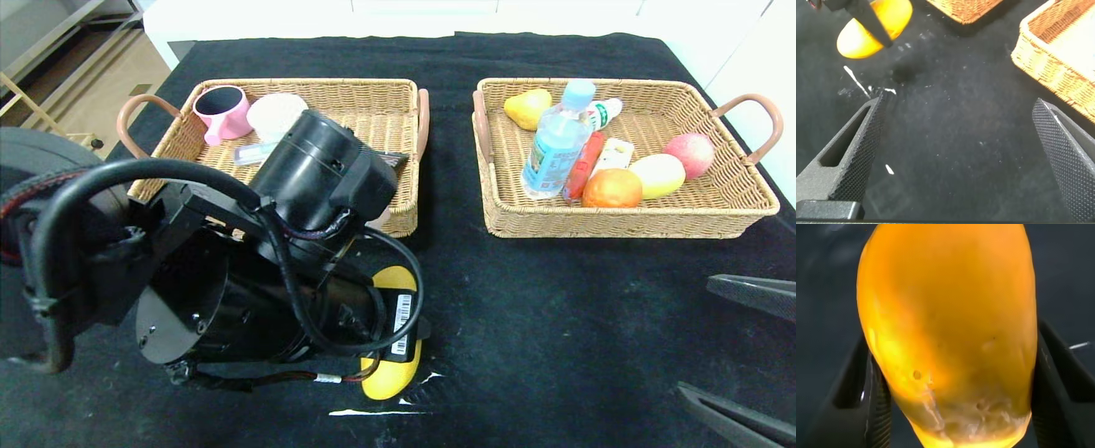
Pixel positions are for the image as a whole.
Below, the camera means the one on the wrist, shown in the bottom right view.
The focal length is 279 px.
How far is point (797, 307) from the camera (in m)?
0.164
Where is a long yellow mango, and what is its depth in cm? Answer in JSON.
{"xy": [948, 313], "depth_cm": 6.8}
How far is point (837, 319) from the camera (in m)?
0.175
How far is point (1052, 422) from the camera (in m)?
0.078
